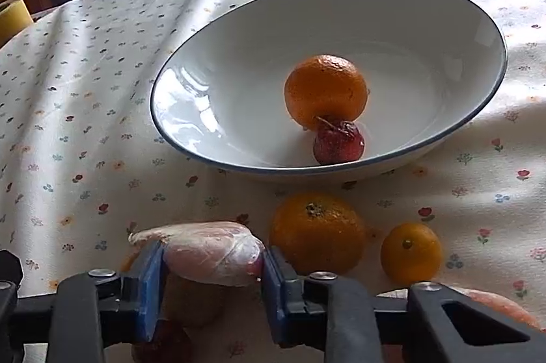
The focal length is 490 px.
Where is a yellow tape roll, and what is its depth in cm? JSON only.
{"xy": [9, 17], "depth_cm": 59.8}
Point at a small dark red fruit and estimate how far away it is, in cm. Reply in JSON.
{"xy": [338, 140], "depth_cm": 22.5}
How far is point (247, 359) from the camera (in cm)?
17.8
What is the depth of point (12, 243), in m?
0.262
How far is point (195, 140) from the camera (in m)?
0.257
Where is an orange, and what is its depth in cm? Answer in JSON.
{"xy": [324, 85], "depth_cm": 24.2}
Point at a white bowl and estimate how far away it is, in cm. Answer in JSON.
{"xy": [429, 52], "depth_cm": 27.9}
